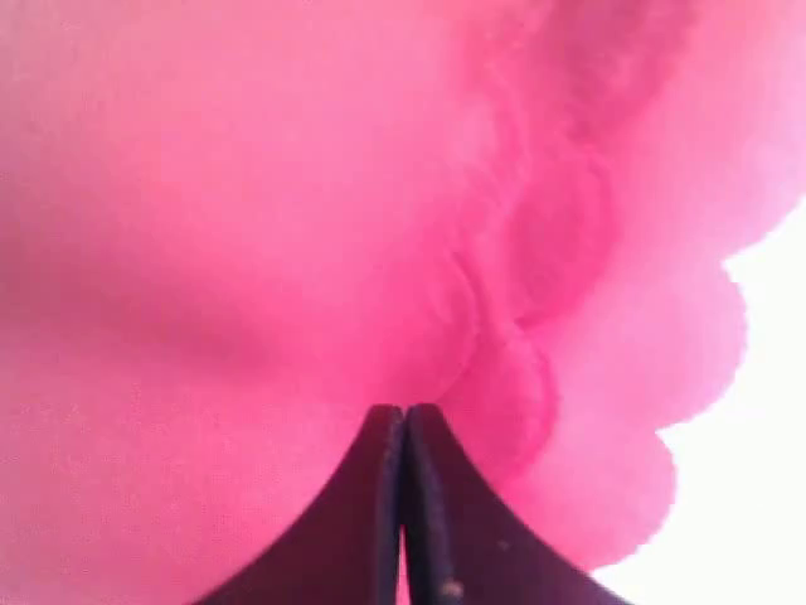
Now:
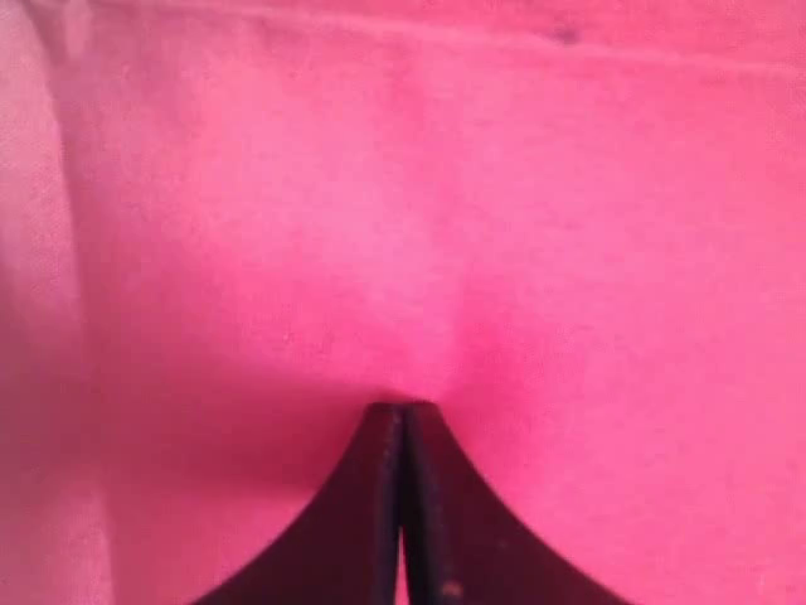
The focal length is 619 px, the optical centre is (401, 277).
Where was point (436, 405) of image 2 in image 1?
moved
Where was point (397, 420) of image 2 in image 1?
on the gripper
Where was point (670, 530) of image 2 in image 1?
out of view
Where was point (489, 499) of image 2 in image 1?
on the gripper
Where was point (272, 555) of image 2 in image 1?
on the gripper
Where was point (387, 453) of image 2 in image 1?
on the gripper
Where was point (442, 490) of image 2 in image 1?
on the gripper
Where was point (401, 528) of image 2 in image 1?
on the gripper
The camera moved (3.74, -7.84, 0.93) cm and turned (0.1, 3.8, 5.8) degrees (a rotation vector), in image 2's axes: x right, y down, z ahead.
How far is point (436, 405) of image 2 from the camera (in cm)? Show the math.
Same point in image 1: it moved, so can't triangulate
Depth ≈ 11.5 cm
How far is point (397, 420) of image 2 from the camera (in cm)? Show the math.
Same point in image 1: it moves with the camera, so can't triangulate
Depth ≈ 10.8 cm
